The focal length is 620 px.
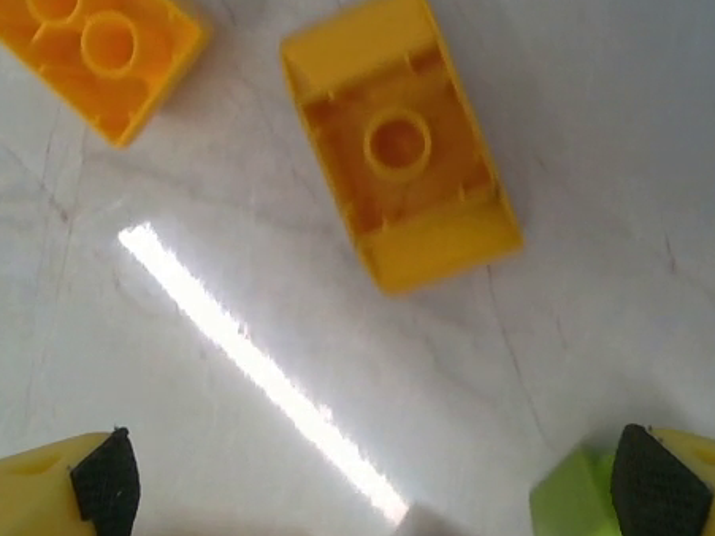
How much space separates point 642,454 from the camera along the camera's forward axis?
0.086m

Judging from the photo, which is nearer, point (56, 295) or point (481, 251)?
point (481, 251)

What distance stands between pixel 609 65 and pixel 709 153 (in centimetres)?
2.8

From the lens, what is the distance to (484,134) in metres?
0.137

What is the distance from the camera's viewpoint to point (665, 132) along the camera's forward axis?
0.131 meters

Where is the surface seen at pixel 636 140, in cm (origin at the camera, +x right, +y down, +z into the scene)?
(6.0, -2.8, 13.2)

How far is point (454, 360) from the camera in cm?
15.0

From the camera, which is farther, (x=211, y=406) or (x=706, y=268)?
(x=211, y=406)

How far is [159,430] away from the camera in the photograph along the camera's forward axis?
0.556ft

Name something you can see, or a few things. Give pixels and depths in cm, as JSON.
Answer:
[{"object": "upturned yellow brick", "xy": [400, 135], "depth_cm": 12.2}]

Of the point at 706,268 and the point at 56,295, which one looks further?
the point at 56,295

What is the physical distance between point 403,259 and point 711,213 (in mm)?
68

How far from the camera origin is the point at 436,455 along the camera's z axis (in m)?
0.157

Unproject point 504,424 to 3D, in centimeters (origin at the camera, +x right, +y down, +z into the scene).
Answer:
(3.5, 3.7, 15.2)

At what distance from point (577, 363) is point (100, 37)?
12.8cm

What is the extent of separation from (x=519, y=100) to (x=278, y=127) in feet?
0.182

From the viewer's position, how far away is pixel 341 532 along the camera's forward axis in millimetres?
166

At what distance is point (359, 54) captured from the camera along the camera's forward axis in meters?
0.119
